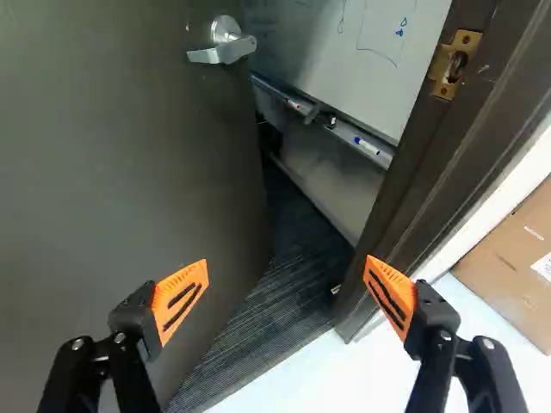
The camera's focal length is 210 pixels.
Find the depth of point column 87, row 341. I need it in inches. 3.9 in.
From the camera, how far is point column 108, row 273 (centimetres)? 37.4 cm.
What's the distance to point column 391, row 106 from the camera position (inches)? 25.8 in.
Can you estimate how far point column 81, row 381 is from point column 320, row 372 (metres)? 0.962 m.
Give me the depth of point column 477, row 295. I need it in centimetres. 101.1 cm.
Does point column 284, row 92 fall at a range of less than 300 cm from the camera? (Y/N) Y.
